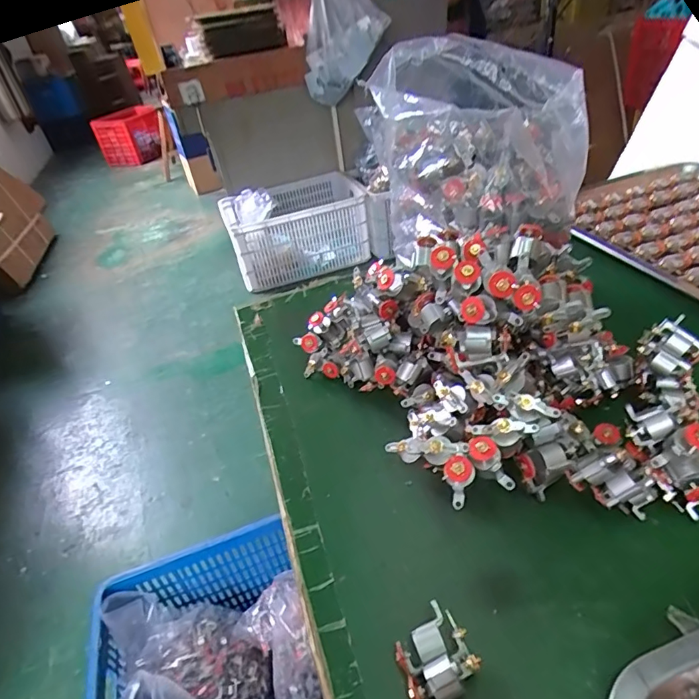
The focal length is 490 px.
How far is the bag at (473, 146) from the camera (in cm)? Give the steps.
Endpoints: (358, 120), (589, 122)
True size ≈ 18.4 cm
Apparent size = √((589 − 358)² + (122 − 120)²) = 231 px
Depth = focal length × true size ÷ apparent size = 490 × 18.4 ÷ 231 = 39.0 cm
